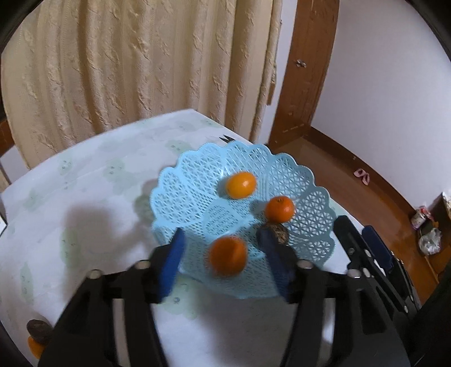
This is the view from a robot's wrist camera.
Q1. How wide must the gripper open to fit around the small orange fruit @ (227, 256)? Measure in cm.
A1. 3.2

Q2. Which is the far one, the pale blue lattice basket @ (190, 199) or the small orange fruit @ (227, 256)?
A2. pale blue lattice basket

